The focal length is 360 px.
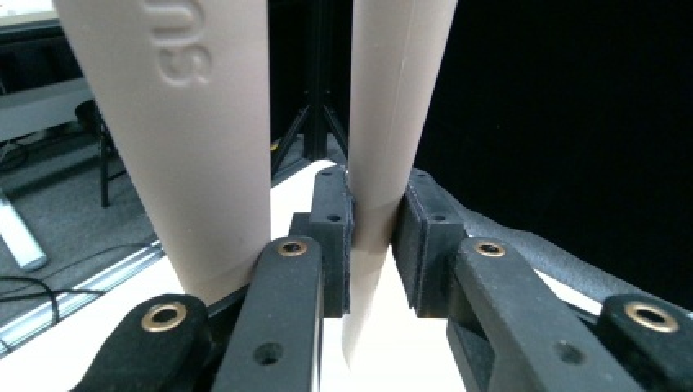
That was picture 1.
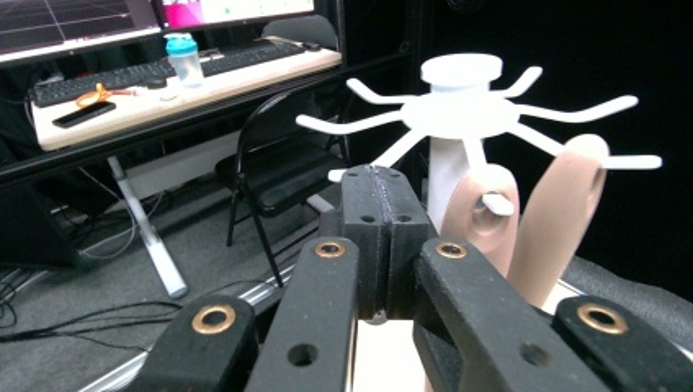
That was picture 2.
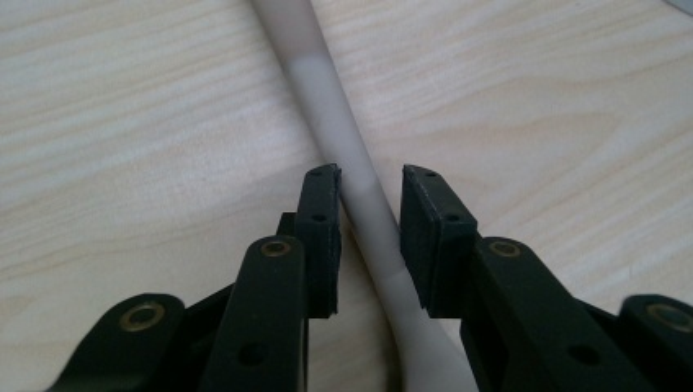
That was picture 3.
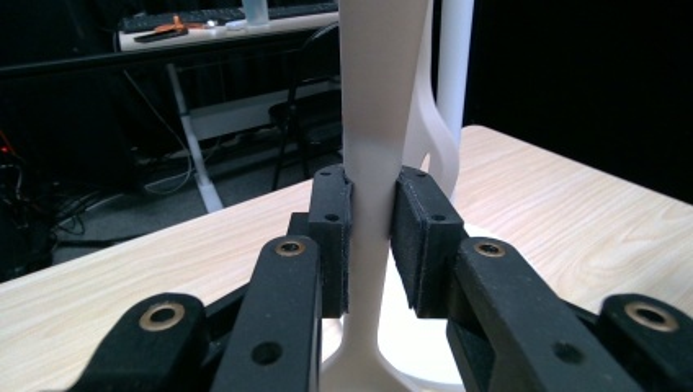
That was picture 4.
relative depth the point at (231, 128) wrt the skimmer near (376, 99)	1593 millimetres
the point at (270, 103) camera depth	1713 millimetres
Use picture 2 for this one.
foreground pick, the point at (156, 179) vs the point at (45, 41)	the point at (45, 41)
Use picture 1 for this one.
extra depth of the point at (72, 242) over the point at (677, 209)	234 millimetres
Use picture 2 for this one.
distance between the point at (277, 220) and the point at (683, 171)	1502 millimetres
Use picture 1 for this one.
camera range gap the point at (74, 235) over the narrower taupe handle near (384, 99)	1176 millimetres
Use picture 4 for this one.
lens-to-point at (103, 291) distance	379 millimetres
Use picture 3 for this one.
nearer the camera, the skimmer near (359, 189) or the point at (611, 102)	the skimmer near (359, 189)
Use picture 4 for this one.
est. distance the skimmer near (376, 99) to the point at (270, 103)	1724 millimetres
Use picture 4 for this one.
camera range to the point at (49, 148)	1502 millimetres
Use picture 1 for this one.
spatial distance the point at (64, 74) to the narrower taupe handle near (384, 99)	1719 millimetres
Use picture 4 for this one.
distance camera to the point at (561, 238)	418 millimetres
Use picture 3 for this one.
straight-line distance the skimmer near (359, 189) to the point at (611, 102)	103 millimetres
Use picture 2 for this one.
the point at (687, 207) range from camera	1016 millimetres
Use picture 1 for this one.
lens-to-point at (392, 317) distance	424 millimetres
